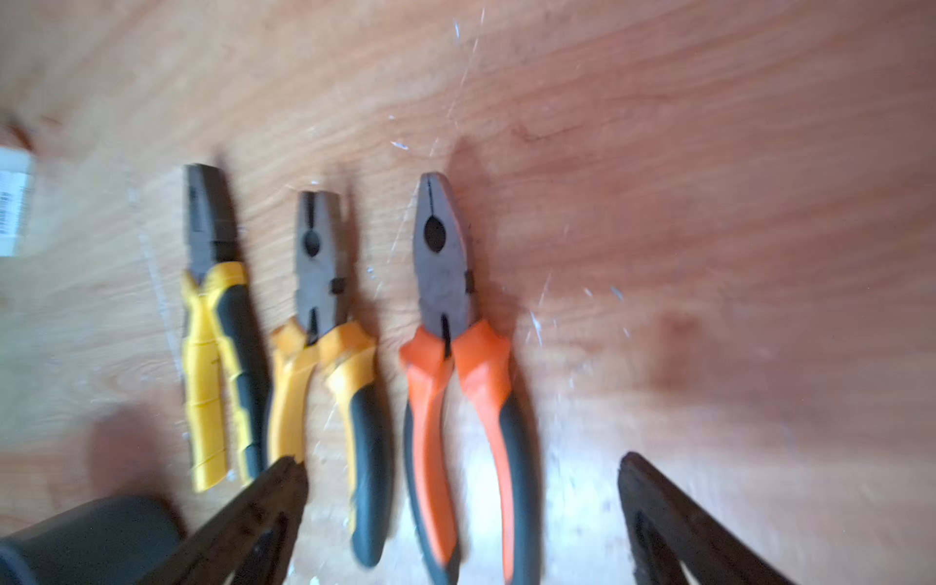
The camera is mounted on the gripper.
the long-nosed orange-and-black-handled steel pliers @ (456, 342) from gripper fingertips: 4.1 centimetres
